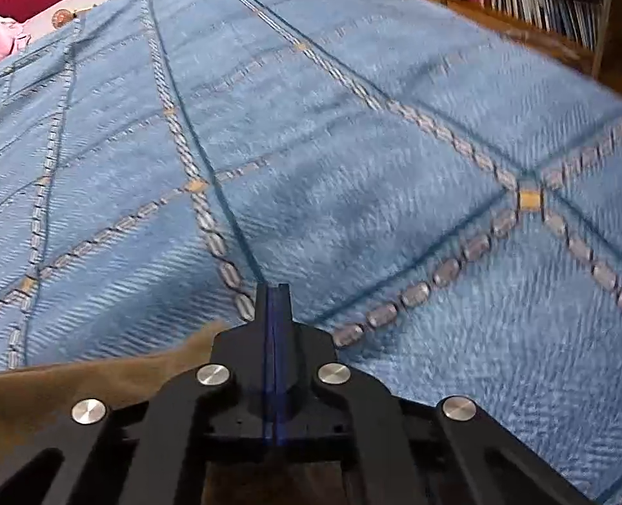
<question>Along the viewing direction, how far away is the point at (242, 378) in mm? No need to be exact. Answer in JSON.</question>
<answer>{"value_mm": 86}</answer>
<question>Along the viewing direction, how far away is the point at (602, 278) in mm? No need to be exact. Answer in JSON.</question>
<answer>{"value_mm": 132}</answer>
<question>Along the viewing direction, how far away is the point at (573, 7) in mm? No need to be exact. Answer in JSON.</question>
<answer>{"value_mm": 1165}</answer>
